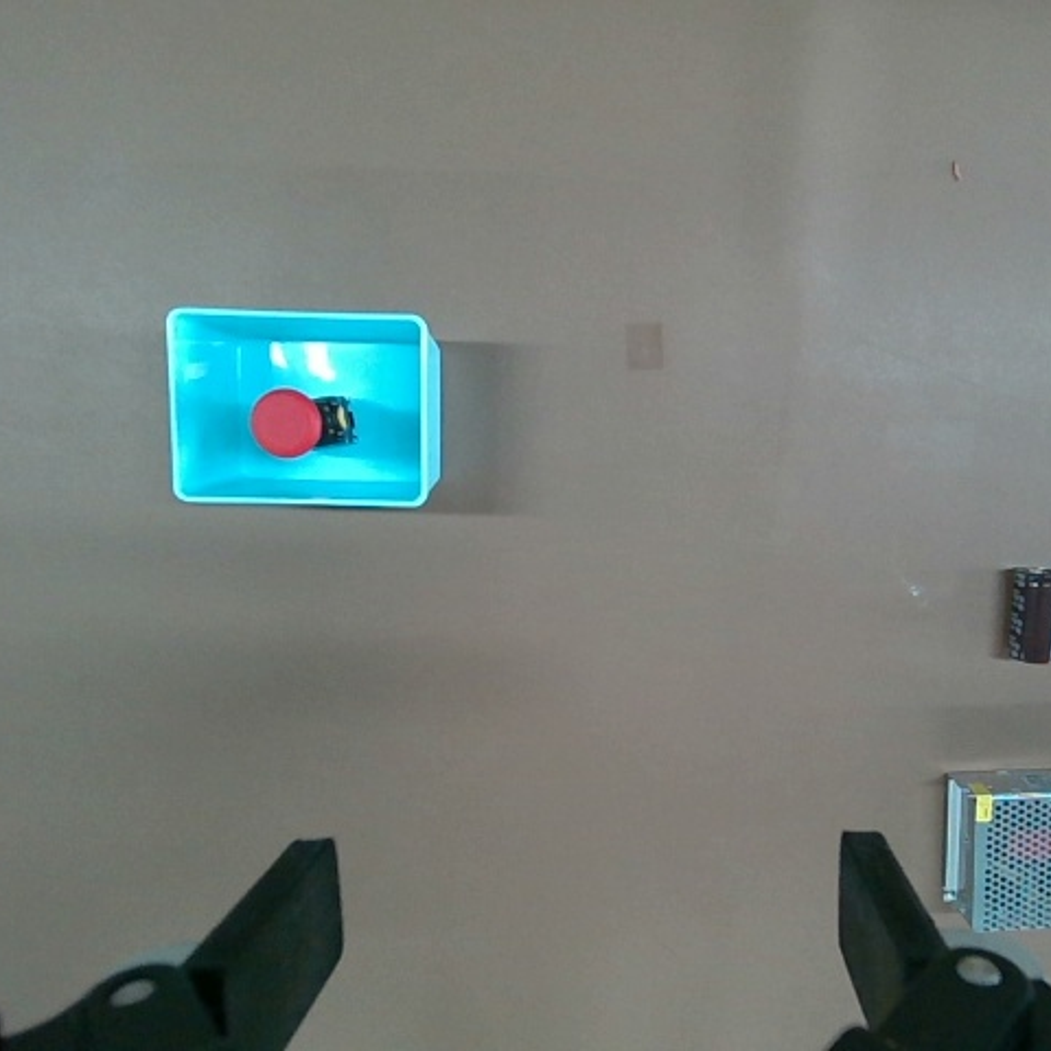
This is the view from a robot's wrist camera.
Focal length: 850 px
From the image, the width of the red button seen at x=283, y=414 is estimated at 0.037 meters.
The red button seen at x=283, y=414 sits 0.465 meters from the camera.
